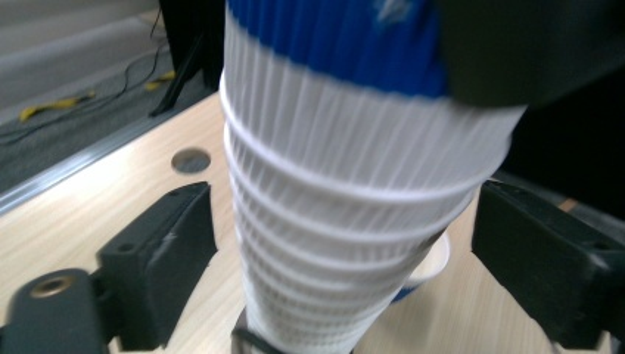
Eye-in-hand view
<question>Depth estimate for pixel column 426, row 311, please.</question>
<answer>Approximately 33.0 centimeters.</answer>
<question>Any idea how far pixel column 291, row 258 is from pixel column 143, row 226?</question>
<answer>Approximately 3.4 centimeters.</answer>
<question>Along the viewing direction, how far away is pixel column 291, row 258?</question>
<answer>Approximately 7.8 centimeters.</answer>
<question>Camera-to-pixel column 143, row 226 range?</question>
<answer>Approximately 6.9 centimeters.</answer>
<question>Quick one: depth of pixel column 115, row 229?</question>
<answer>Approximately 33.8 centimeters.</answer>
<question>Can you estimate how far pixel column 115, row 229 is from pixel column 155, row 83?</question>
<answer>Approximately 150.4 centimeters.</answer>
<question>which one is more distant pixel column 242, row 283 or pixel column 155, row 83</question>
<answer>Pixel column 155, row 83.</answer>
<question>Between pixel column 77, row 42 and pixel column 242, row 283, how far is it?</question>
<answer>Approximately 199.1 centimeters.</answer>
